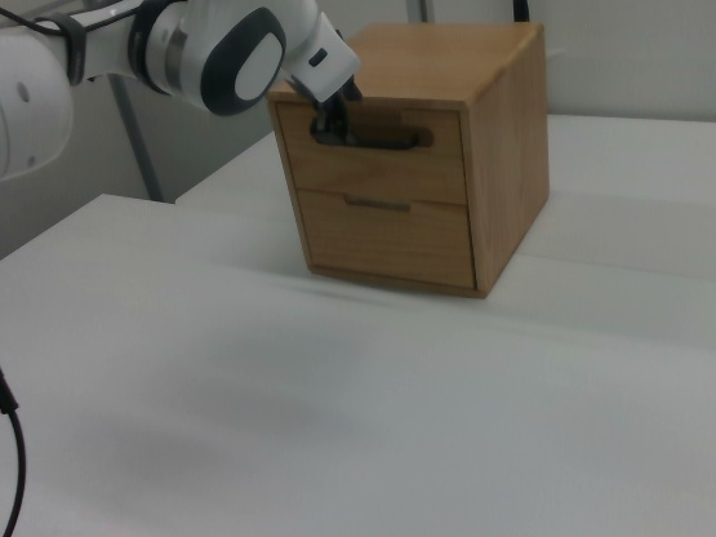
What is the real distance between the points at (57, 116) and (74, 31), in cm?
16.3
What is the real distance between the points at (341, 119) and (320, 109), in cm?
4.2
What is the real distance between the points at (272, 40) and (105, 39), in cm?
16.1
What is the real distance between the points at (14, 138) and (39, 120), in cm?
2.3
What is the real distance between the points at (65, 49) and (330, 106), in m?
0.321
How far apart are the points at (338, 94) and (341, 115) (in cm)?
3.0
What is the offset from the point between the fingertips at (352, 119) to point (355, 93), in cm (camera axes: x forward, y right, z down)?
-0.3, 0.4, -3.4
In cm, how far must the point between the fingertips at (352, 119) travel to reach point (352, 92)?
3.6
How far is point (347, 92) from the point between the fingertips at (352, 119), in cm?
3.6
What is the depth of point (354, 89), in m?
1.041
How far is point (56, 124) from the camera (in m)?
0.603
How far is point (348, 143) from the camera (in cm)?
102.4
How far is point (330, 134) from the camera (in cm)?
95.4
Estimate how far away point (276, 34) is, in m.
0.772
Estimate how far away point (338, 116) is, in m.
0.979
